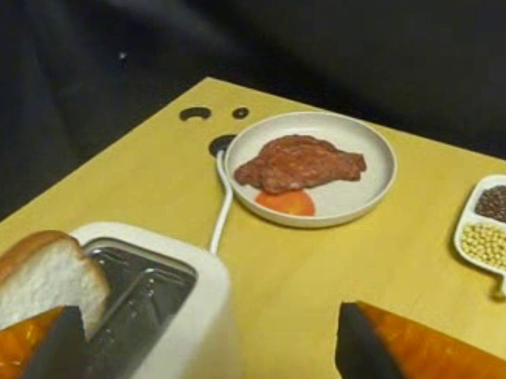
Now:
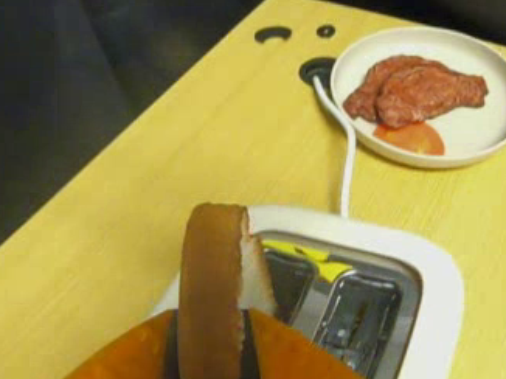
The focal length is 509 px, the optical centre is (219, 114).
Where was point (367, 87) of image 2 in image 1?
[258, 160]
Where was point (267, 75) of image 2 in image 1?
[181, 147]
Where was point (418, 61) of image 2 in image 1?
[307, 140]
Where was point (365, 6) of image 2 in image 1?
[279, 93]
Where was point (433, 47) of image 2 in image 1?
[325, 128]
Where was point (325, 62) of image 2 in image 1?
[229, 139]
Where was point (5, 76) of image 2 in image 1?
out of view
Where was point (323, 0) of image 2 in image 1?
[245, 86]
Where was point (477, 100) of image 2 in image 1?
[353, 174]
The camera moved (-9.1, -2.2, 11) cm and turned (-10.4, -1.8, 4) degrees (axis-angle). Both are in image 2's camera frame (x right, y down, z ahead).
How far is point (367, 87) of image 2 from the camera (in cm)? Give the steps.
Match in image 1: (258, 160)
Lens distortion: too large to triangulate
Depth by eye ≈ 52.4 cm
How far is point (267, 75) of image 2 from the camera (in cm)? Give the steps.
Match in image 1: (181, 147)
Lens distortion: too large to triangulate
Depth by eye ≈ 61.0 cm
